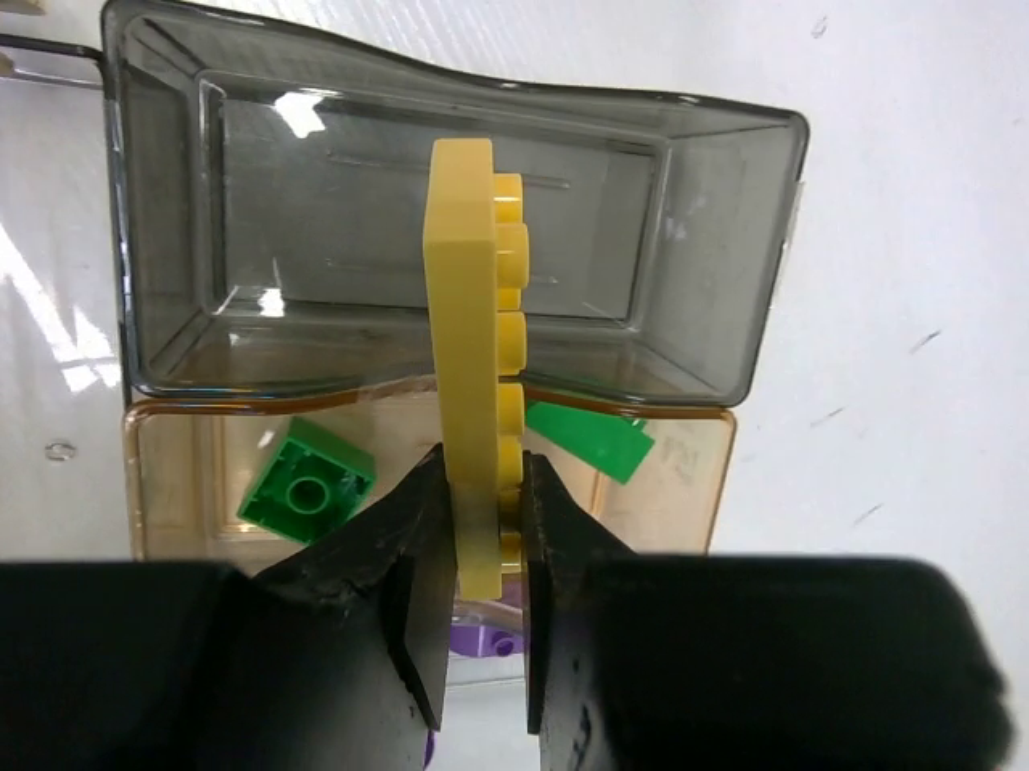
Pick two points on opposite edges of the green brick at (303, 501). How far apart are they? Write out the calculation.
True size ≈ 3.5 cm
Edges: (286, 537), (335, 438)
Apparent size = √((335 − 286)² + (537 − 438)²) = 110 px
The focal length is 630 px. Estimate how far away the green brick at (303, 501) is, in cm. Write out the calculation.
Distance = focal length × true size ÷ apparent size = 630 × 3.5 ÷ 110 = 20.0 cm
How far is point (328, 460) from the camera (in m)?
0.198
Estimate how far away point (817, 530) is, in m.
0.299
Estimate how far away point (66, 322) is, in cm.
18.7
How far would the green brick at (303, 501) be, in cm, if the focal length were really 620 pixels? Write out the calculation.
Distance = focal length × true size ÷ apparent size = 620 × 3.5 ÷ 110 = 19.7 cm
